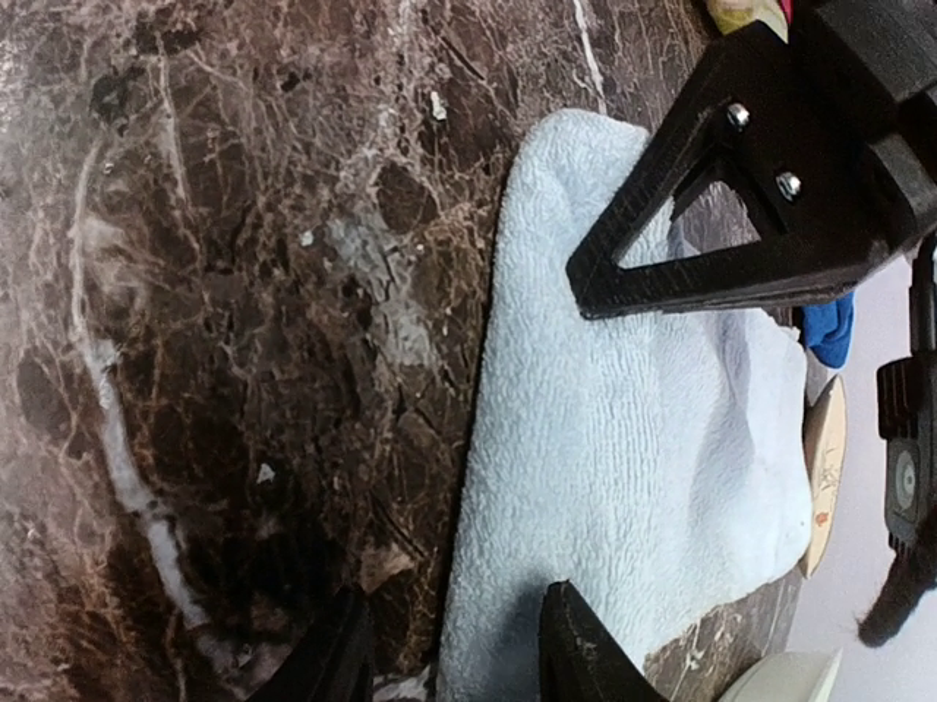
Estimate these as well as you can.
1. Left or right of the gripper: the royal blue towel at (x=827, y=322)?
right
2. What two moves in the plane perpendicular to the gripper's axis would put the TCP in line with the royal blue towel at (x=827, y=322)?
11.9 in to the right, 1.3 in down
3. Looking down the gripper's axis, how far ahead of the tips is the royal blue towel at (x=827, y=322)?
approximately 9.8 in
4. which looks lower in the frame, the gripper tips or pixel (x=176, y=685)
pixel (x=176, y=685)
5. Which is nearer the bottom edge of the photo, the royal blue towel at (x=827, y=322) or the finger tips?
the finger tips
